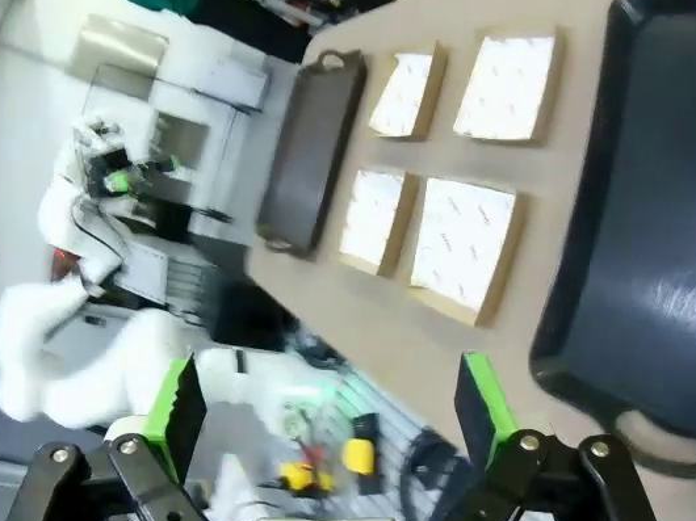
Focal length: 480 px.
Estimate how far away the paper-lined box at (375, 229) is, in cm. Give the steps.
True size ≈ 14.1 cm
Edge pixels: (365, 270), (389, 174)
Size in pixels = sqrt((389 - 365)^2 + (270 - 174)^2) = 99 px
Distance = focal length * true size / size in pixels = 480 * 14.1 / 99 = 68.4 cm
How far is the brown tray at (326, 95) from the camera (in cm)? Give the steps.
True size ≈ 41.5 cm
Edge pixels: (281, 250), (338, 53)
Size in pixels = sqrt((338 - 281)^2 + (250 - 53)^2) = 205 px
Distance = focal length * true size / size in pixels = 480 * 41.5 / 205 = 97.2 cm
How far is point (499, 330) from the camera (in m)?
0.455
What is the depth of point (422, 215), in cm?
60.2
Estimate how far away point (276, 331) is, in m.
1.807
